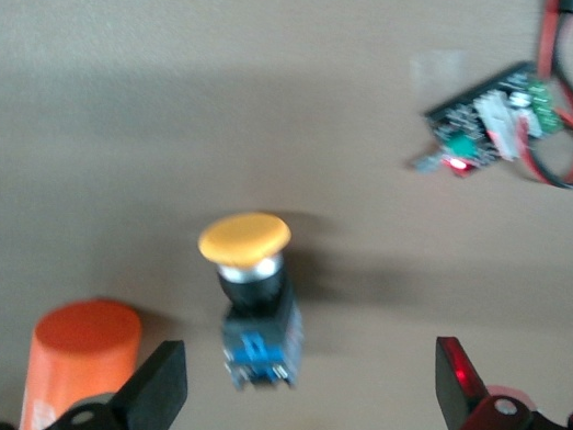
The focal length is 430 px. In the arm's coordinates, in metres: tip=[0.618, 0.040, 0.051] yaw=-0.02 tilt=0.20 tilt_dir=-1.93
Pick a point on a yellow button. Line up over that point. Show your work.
Yellow button: at (238, 240)
Spot straight below the gripper: (327, 277)
Offset right in the picture: about -0.035 m
Offset up in the picture: about 0.032 m
Picture right, in the arm's axes = (cos(yaw), sin(yaw)) = (cos(-0.02), sin(-0.02)) = (1.000, -0.020)
Picture up, in the arm's axes = (-sin(yaw), cos(yaw)) = (0.020, 1.000)
Move = offset right * picture right + offset up * picture up = -0.035 * (1.000, -0.020) + 0.032 * (0.020, 1.000) = (-0.034, 0.033) m
Goal = tip + move = (0.618, 0.040) + (-0.034, 0.033) = (0.584, 0.073) m
Length of the move = sqrt((-0.034)^2 + 0.033^2) = 0.047 m
Lined up already (within 0.02 m)? 0.047 >= 0.02, so no
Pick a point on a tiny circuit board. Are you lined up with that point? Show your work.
Tiny circuit board: at (473, 127)
Spot straight below the gripper: (327, 277)
Offset right in the picture: about 0.068 m
Offset up in the picture: about 0.077 m
Picture right, in the arm's axes = (cos(yaw), sin(yaw)) = (cos(-0.02), sin(-0.02)) = (1.000, -0.020)
Picture up, in the arm's axes = (-sin(yaw), cos(yaw)) = (0.020, 1.000)
Move = offset right * picture right + offset up * picture up = 0.068 * (1.000, -0.020) + 0.077 * (0.020, 1.000) = (0.070, 0.076) m
Goal = tip + move = (0.618, 0.040) + (0.070, 0.076) = (0.688, 0.116) m
Length of the move = sqrt(0.070^2 + 0.076^2) = 0.103 m
Lined up (within 0.02 m)? 0.103 >= 0.02, so no
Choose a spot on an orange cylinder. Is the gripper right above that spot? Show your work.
Orange cylinder: at (84, 348)
Spot straight below the gripper: (327, 277)
Offset right in the picture: about -0.111 m
Offset up in the picture: about -0.019 m
Picture right, in the arm's axes = (cos(yaw), sin(yaw)) = (cos(-0.02), sin(-0.02)) = (1.000, -0.020)
Picture up, in the arm's axes = (-sin(yaw), cos(yaw)) = (0.020, 1.000)
Move = offset right * picture right + offset up * picture up = -0.111 * (1.000, -0.020) + (-0.019) * (0.020, 1.000) = (-0.111, -0.017) m
Goal = tip + move = (0.618, 0.040) + (-0.111, -0.017) = (0.507, 0.023) m
Length of the move = sqrt((-0.111)^2 + (-0.017)^2) = 0.112 m
Lined up (within 0.02 m)? 0.112 >= 0.02, so no
